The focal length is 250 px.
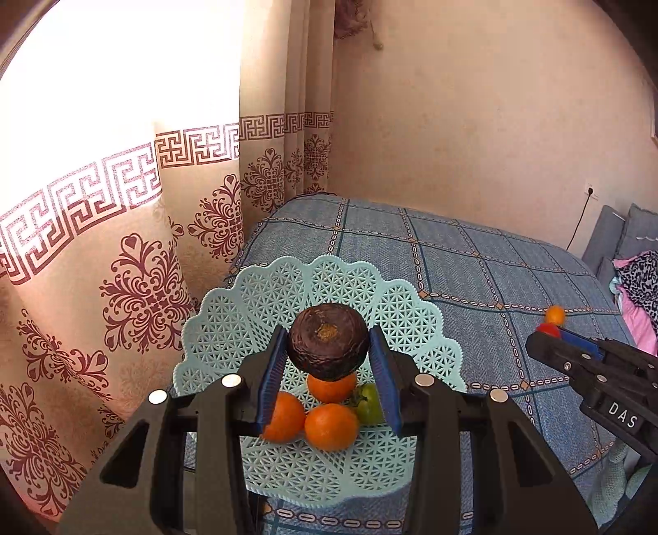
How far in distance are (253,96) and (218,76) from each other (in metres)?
0.171

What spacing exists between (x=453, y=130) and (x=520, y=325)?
957 millimetres

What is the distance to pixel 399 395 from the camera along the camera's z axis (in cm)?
7.0

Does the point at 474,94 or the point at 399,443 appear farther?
the point at 474,94

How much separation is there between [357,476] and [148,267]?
0.233 metres

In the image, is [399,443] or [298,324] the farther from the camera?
[399,443]

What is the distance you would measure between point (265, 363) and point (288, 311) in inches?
6.32

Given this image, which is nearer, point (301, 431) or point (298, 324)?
point (298, 324)

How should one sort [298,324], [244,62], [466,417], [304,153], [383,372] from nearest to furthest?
[466,417], [383,372], [298,324], [244,62], [304,153]

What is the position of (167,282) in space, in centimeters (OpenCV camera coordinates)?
(-15.4, 1.3, 21.1)

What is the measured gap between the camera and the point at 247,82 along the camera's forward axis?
0.353 meters

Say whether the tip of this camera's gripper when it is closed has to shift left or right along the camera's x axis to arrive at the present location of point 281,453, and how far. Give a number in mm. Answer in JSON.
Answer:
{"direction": "left", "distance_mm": 31}

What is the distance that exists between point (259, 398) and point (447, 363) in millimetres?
160

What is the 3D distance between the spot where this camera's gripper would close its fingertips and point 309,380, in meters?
0.067

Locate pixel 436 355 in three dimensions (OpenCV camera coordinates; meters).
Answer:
(0.092, 0.071, 0.188)

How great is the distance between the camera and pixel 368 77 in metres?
0.816

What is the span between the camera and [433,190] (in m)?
1.055

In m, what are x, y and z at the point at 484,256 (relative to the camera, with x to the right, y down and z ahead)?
(0.287, -0.024, 0.395)

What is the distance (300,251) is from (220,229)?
0.391 feet

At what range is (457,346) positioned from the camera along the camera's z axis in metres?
0.174

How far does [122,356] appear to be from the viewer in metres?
0.170

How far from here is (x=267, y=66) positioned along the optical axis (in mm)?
346

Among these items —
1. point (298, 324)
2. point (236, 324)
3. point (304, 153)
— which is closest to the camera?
point (298, 324)

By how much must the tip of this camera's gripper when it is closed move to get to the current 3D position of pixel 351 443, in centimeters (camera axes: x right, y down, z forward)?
(1.7, 8.6, 1.5)

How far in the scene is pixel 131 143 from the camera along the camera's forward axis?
0.134 meters

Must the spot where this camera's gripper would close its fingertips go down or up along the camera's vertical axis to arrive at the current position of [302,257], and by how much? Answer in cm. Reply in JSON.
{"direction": "up", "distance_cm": 5.2}

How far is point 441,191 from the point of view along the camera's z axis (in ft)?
3.444
